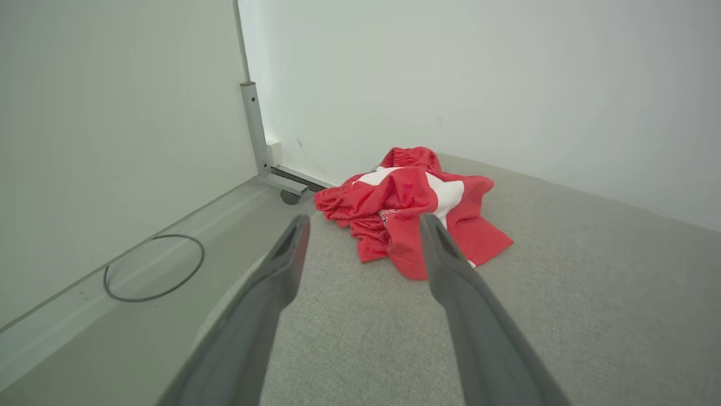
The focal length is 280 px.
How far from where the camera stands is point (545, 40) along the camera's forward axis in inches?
19.14

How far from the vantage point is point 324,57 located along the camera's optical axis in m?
0.722

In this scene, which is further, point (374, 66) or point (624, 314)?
point (374, 66)

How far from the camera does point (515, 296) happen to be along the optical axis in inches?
9.99

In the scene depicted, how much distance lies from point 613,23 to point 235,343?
685 millimetres

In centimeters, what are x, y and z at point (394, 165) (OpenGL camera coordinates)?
(5.4, 7.8, -43.6)

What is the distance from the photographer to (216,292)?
715 millimetres

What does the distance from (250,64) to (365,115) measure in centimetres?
43.9

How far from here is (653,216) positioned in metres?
0.370

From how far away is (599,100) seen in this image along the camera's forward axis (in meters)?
0.486

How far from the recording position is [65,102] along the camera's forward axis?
46.5cm

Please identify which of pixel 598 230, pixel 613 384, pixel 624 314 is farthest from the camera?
pixel 598 230

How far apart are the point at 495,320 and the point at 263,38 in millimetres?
969

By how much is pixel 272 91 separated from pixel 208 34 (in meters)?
0.232

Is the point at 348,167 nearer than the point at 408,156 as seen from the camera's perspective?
No

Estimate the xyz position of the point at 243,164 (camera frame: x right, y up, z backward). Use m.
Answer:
(-0.390, 0.163, -0.893)

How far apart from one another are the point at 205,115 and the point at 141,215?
1.000 feet

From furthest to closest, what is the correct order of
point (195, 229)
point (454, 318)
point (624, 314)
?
point (195, 229) → point (624, 314) → point (454, 318)

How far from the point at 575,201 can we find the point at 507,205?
0.115m

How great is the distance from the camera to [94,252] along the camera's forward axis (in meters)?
0.581

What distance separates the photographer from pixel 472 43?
545 mm

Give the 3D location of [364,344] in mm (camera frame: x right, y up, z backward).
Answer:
(3, -110, -229)
